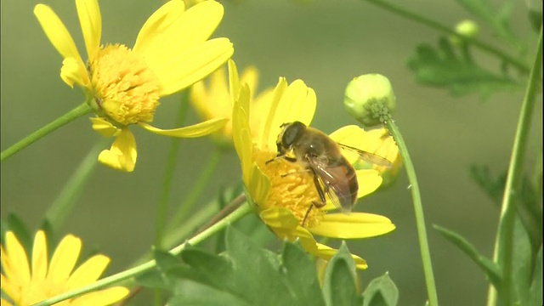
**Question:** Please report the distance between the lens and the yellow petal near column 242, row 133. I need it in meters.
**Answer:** About 0.23 m

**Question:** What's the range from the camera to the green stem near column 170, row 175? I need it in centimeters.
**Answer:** About 27 cm

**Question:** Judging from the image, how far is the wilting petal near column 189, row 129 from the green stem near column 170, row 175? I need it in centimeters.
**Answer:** About 4 cm

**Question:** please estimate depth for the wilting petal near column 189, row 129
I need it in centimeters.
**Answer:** About 23 cm

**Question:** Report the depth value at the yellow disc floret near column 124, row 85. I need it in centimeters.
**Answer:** About 25 cm

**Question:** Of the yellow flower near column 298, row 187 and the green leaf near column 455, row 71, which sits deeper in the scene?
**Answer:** The green leaf

